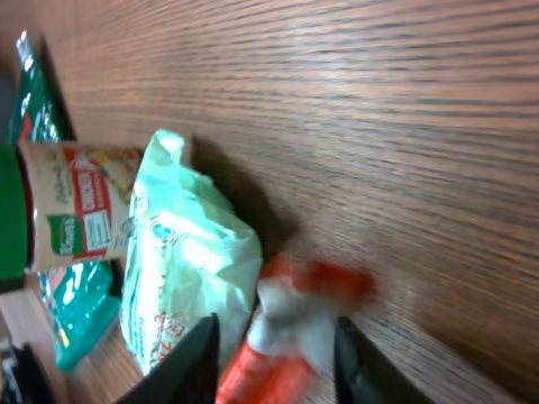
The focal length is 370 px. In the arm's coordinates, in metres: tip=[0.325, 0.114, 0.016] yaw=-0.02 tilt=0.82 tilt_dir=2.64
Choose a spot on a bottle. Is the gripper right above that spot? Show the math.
Bottle: at (40, 192)
Where the gripper would land: (343, 303)
Error right in the image ≈ -0.123 m
Error up in the image ≈ 0.033 m
Image right, in the arm's axes = (cos(yaw), sin(yaw)) = (cos(-0.02), sin(-0.02)) = (1.000, -0.020)
Image up, in the arm's axes = (-sin(yaw), cos(yaw)) = (0.020, 1.000)
Move = error right × image right + error up × image up = -0.123 × (1.000, -0.020) + 0.033 × (0.020, 1.000) = (-0.122, 0.035) m
Target = tip + move = (0.325, 0.114) + (-0.122, 0.035) = (0.203, 0.149) m
Length of the move = √((-0.122)² + 0.035²) = 0.127 m
Lined up (within 0.02 m)? 0.127 ≥ 0.02, so no
